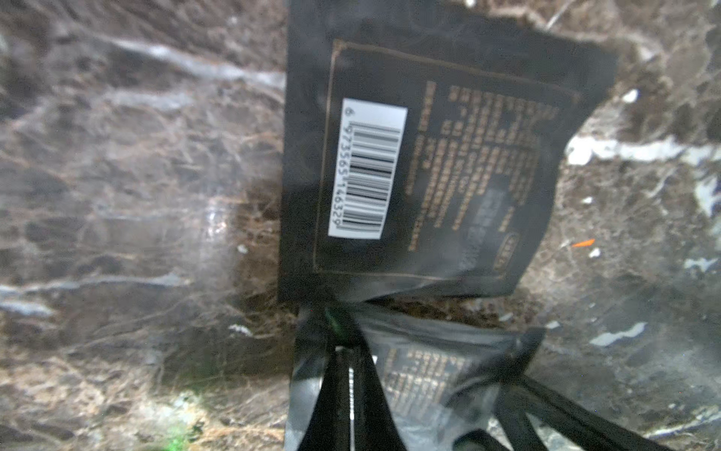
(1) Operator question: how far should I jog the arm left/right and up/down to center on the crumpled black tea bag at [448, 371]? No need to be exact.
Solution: Right by 4cm, then down by 1cm
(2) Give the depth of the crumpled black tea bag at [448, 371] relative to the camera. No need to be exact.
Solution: ~10cm
